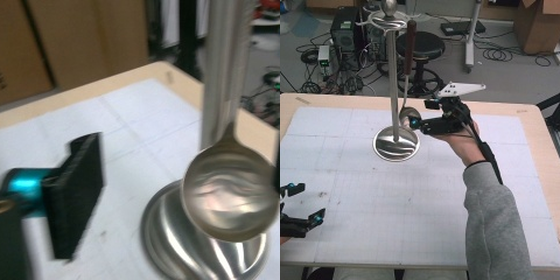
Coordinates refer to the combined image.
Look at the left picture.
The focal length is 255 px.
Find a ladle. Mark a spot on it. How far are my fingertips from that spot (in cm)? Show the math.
Where the fingertips would meet: pixel (181, 154), depth: about 11.2 cm
Ladle: pixel (230, 195), depth: about 18.3 cm
Forward = object depth - fingertip depth = 18.3 - 11.2 = 7.1 cm
Right of the fingertips: about 4.1 cm
Down from the fingertips: about 3.4 cm
Straight-line distance = sqrt(forward^2 + right^2 + down^2) = sqrt(7.1^2 + 4.1^2 + 3.4^2) = 8.9 cm
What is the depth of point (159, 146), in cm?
41.3
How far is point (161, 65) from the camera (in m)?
0.672
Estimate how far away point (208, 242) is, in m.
0.277
